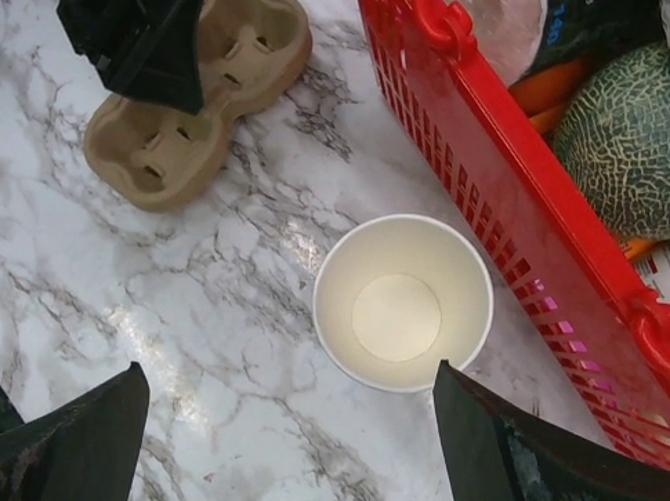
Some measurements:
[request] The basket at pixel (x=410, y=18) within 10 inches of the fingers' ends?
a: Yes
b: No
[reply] a
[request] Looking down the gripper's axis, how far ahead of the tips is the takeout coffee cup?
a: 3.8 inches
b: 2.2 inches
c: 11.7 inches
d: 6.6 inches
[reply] d
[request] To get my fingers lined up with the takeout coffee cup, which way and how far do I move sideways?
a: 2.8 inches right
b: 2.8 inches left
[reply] a
